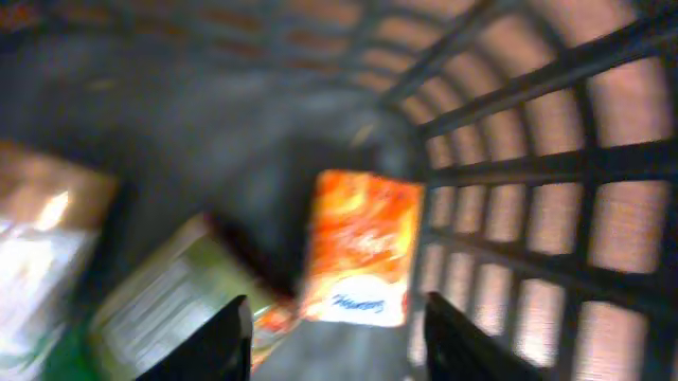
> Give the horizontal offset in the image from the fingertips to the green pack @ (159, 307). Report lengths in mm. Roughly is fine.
63 left
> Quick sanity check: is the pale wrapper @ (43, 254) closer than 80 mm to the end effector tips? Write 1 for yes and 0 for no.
0
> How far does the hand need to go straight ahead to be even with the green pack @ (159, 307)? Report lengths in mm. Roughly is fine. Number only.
19
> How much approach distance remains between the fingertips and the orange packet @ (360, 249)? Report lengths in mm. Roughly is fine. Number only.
71
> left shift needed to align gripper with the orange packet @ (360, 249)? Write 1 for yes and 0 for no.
0
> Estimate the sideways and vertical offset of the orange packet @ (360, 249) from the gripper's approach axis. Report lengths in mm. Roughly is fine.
11 right / 29 down
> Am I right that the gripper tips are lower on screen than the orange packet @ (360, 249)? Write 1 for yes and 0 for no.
1
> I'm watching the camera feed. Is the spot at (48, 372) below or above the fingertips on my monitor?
below
